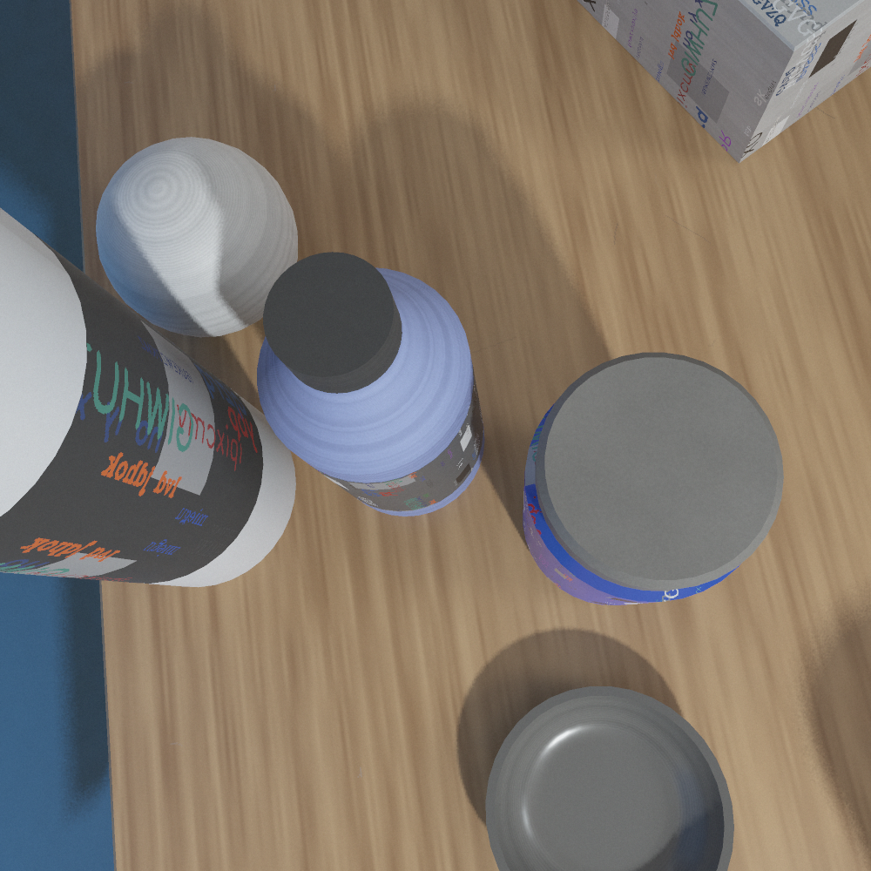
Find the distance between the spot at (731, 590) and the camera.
About 27.4 cm.
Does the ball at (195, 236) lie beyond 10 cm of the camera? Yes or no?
yes
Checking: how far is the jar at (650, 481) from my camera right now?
Looks like 17.7 cm.
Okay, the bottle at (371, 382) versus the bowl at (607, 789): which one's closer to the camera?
The bottle.
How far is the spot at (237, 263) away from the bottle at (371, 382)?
10.6 cm or so.
